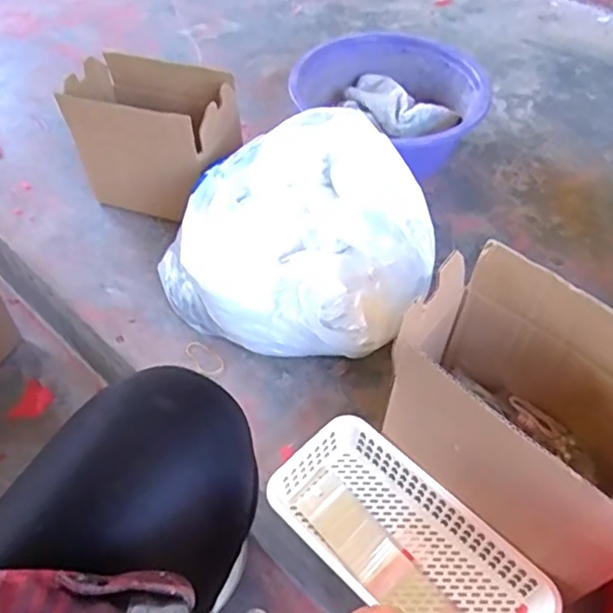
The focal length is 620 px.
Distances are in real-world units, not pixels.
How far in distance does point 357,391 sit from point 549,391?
8.24 inches

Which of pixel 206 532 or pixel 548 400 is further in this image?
pixel 548 400

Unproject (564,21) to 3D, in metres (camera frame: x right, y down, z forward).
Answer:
(0.529, -0.586, 1.278)

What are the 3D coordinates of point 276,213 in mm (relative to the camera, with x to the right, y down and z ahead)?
(-35, -109, 729)

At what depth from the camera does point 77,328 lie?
0.822 meters

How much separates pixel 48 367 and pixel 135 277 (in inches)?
10.66

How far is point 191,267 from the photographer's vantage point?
0.688 metres

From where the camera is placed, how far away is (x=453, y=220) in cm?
89.3

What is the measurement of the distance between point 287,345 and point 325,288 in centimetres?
9.0

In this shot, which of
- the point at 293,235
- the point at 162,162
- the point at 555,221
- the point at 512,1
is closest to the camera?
the point at 293,235

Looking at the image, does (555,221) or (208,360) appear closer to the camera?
(208,360)

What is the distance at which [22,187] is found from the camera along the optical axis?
933 mm

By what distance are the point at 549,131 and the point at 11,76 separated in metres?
0.948

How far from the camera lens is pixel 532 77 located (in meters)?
1.118

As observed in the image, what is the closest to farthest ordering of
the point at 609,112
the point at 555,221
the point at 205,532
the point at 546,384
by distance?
1. the point at 205,532
2. the point at 546,384
3. the point at 555,221
4. the point at 609,112

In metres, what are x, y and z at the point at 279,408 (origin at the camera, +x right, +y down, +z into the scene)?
(-0.031, 0.116, 0.712)

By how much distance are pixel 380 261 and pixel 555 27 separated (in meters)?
0.843

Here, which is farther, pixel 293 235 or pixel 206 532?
pixel 293 235

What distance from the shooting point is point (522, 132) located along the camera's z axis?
1.016 metres

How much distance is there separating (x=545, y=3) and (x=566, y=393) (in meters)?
1.047

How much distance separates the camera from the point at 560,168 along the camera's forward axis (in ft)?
3.169

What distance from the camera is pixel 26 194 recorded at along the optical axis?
3.031 ft

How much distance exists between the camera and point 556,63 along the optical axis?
3.764 ft
